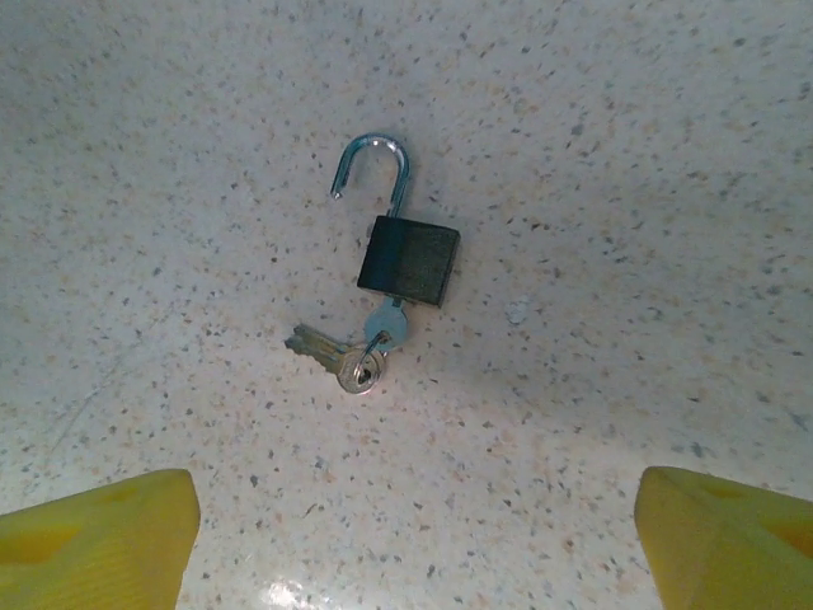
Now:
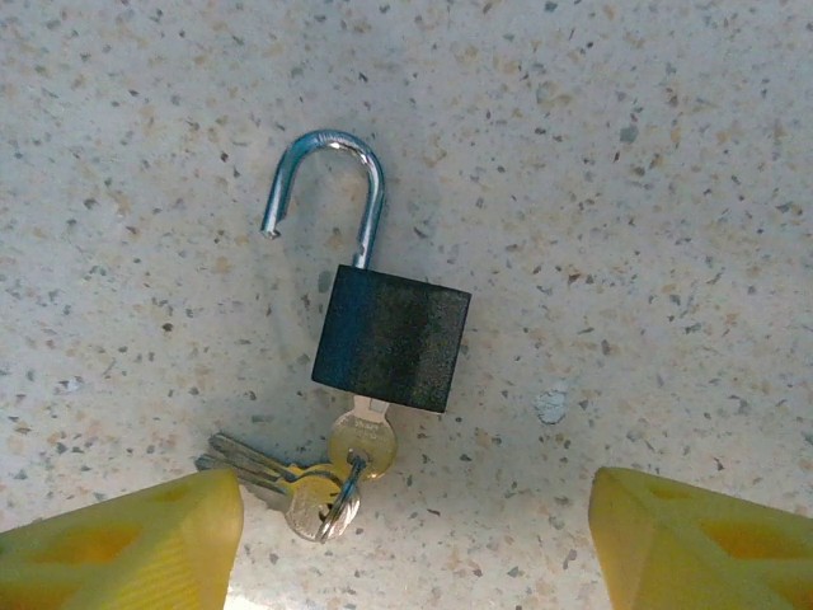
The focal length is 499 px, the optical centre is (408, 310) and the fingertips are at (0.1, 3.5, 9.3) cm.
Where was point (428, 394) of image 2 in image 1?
[427, 292]
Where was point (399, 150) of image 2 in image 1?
[421, 147]
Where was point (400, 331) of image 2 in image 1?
[411, 253]
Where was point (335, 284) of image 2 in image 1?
[374, 227]
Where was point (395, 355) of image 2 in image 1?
[407, 268]
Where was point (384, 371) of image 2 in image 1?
[399, 278]
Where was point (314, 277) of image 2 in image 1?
[364, 228]
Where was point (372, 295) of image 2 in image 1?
[395, 232]
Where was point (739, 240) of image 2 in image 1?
[658, 198]
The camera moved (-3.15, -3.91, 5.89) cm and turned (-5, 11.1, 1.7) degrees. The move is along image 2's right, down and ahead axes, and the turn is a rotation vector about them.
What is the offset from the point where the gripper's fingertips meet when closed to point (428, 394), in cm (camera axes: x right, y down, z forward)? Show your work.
In image 1: (427, 292)
Lens distortion: small
With the camera's turn undone = (427, 292) rotated by (5, -11.1, -1.7) degrees = (328, 248)
Disparity in y = 248 − 394 = -146 px
Pixels from centre = 248 − 310 = -62 px
Depth = (focal length × move down − pixels from centre × move ahead) ÷ disparity = (499 × (-3.91) − (-62) × 5.89) ÷ (-146) = (-1951.09 − (-365.18)) ÷ (-146) = -1585.91 ÷ (-146) = 10.9 cm
Right of the camera = (x − centre x) × depth ÷ focal length = (428 − 408) × 10.9 ÷ 499 = 0.4 cm
Down from the camera = (y − centre y) × depth ÷ focal length = (394 − 310) × 10.9 ÷ 499 = 1.8 cm
From the fingertips = (right, down, depth) − fingertips = (0.4, 1.8, 10.9) − (0.1, 3.5, 9.3) = (0.3, -1.7, 1.6) cm
Between the fingers? no
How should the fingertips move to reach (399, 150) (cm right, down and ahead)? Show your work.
In image 1: (421, 147)
Lens distortion: small
With the camera's turn undone = (421, 147) rotated by (5, -11.1, -1.7) degrees = (316, 95)
Disparity in x = 316 − 399 = -83 px
Pixels from centre = 316 − 408 = -92 px
Depth = (focal length × move right − pixels from centre × move ahead) ÷ disparity = (499 × (-3.15) − (-92) × 5.89) ÷ (-83) = (-1571.85 − (-541.88)) ÷ (-83) = -1029.97 ÷ (-83) = 12.4 cm
Right of the camera = (x − centre x) × depth ÷ focal length = (399 − 408) × 12.4 ÷ 499 = -0.2 cm
Down from the camera = (y − centre y) × depth ÷ focal length = (150 − 310) × 12.4 ÷ 499 = -4.0 cm
From the fingertips = (right, down, depth) − fingertips = (-0.2, -4.0, 12.4) − (0.1, 3.5, 9.3) = (-0.3, -7.5, 3.1) cm
Between the fingers? no
